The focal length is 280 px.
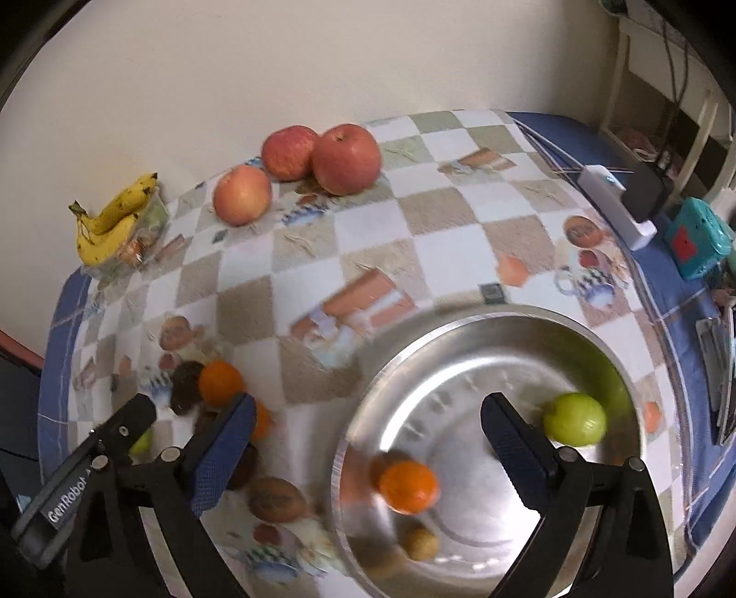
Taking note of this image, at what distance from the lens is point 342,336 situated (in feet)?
0.73

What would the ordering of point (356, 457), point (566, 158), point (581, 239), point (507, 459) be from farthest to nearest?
1. point (566, 158)
2. point (581, 239)
3. point (356, 457)
4. point (507, 459)

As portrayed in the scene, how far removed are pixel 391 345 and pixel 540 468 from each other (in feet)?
0.51

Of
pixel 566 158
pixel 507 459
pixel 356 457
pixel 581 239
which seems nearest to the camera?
pixel 507 459

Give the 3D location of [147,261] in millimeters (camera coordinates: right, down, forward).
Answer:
(-330, -83, 325)

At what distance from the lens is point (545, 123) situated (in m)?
0.31

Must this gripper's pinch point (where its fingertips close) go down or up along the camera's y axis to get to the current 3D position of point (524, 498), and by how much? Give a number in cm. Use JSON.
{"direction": "down", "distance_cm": 2.1}

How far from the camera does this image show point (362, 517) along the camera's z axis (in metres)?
0.15

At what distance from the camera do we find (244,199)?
0.869ft

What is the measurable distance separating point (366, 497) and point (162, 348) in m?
0.26

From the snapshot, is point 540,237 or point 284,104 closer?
point 540,237

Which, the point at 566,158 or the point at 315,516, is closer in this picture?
the point at 315,516

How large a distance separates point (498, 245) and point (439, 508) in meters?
0.22

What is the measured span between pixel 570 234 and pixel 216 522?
16.53 inches

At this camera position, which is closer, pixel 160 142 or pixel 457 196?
pixel 457 196

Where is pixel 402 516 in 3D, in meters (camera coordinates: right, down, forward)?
(0.025, 0.139, 0.159)

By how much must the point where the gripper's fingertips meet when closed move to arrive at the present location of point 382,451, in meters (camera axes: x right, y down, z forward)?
(0.010, 0.057, 0.050)

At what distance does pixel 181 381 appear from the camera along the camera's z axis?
0.20m

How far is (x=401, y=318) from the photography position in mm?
218

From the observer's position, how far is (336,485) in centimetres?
15.1

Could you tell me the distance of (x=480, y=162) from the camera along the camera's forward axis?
287 millimetres

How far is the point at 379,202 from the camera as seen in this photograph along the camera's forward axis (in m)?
0.27

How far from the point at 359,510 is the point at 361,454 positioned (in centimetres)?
4.1

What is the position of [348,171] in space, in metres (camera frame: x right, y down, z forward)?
(-0.018, -0.142, 0.251)

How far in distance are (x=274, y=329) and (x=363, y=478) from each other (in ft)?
0.46

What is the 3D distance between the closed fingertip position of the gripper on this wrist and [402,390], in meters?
0.06

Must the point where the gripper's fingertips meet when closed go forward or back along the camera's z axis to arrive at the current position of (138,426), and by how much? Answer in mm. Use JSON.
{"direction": "back", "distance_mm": 26}
